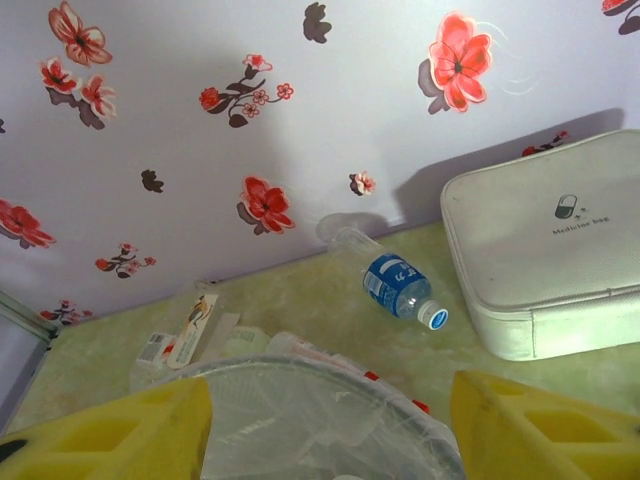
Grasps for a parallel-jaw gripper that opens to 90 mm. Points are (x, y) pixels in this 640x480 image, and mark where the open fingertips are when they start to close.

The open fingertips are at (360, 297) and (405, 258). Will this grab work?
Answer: Yes

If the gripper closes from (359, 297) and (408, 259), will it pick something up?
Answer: Yes

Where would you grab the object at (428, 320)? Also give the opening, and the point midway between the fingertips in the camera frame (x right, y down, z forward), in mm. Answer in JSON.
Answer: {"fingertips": [[359, 295], [404, 257]], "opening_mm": 84, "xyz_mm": [82, 50, 538]}

